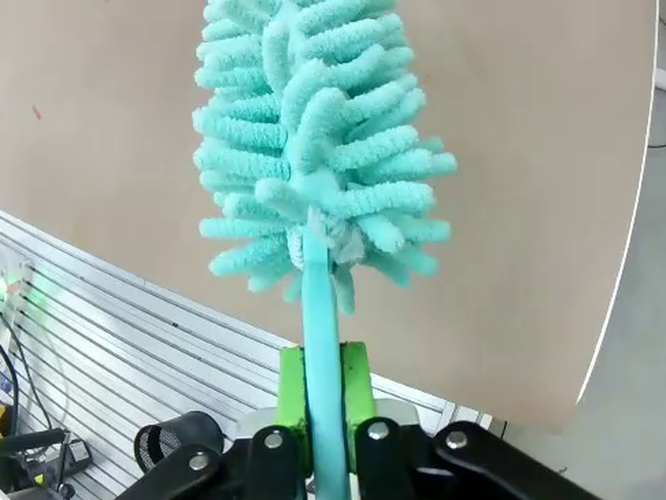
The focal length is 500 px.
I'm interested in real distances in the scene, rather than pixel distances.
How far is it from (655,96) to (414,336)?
3.766 ft

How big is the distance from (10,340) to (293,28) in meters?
0.942

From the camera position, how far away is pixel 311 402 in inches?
4.70

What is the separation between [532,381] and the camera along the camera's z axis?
0.410m

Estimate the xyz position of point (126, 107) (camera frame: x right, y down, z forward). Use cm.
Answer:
(-26.6, -18.3, 58.2)

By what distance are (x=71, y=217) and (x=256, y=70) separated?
1.842 ft

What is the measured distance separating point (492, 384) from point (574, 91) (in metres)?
0.285

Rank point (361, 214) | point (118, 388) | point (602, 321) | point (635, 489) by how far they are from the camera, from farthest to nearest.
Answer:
point (635, 489), point (118, 388), point (602, 321), point (361, 214)

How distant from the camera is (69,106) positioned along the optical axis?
0.621m

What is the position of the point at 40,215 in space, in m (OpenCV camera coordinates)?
(-0.416, -0.045, 0.617)

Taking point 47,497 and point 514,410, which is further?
point 47,497

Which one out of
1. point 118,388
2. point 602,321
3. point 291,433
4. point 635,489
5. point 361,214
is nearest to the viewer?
point 291,433

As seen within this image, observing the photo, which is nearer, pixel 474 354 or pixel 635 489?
pixel 474 354

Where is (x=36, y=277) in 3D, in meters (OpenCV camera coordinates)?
(-0.552, 0.056, 0.806)

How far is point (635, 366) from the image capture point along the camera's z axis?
1065 mm

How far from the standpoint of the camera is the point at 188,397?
678mm

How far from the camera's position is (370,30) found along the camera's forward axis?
13.0cm

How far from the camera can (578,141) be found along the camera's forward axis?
1.353 feet

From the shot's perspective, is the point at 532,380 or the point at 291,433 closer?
the point at 291,433

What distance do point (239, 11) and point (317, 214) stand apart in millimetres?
67

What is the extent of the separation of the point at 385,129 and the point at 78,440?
83.3 cm

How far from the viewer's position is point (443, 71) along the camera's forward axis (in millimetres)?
458

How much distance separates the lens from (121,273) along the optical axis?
28.96 inches
